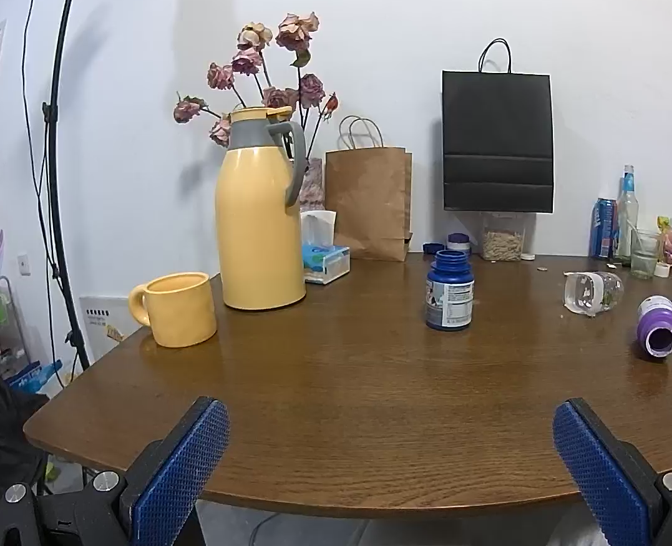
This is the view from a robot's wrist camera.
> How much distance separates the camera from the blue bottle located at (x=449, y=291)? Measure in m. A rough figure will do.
0.46 meters
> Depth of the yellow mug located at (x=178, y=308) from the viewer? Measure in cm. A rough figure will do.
45 centimeters
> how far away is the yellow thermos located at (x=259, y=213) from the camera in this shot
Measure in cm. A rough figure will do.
54 centimeters
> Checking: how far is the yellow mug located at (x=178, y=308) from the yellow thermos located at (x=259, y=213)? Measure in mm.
180 millimeters
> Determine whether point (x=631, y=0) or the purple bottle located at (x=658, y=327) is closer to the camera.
The purple bottle located at (x=658, y=327)
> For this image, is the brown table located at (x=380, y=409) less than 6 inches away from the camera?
No
